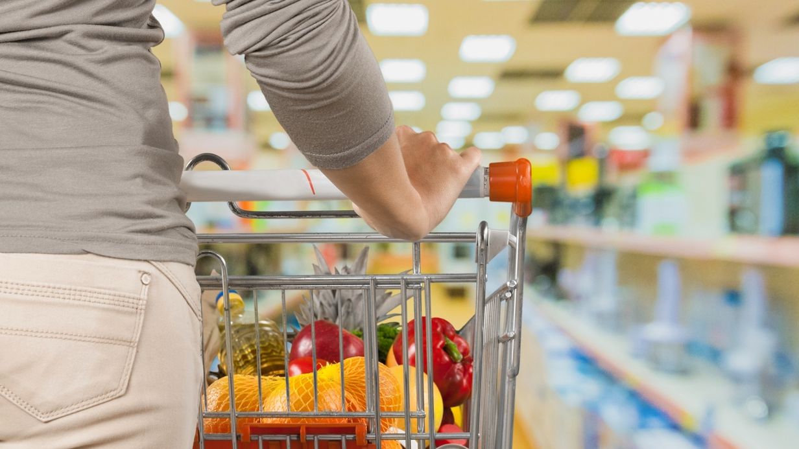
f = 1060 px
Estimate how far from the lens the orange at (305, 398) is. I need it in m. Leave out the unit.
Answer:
1.288
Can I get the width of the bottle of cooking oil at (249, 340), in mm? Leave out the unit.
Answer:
93
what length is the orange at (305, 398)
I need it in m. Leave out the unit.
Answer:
0.095
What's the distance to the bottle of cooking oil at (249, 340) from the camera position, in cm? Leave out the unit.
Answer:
144.8
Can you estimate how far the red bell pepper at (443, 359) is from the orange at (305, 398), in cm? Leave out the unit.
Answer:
19.4
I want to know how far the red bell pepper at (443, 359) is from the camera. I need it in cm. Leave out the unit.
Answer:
137.1
